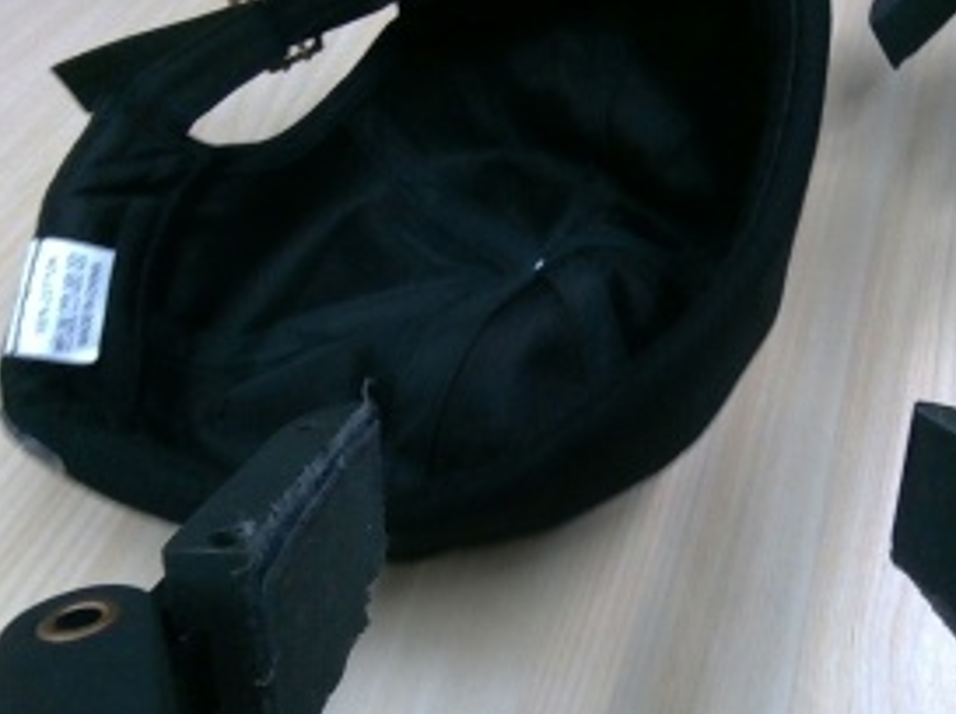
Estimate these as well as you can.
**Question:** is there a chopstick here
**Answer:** No.

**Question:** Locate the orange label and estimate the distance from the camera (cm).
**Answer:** Not in view.

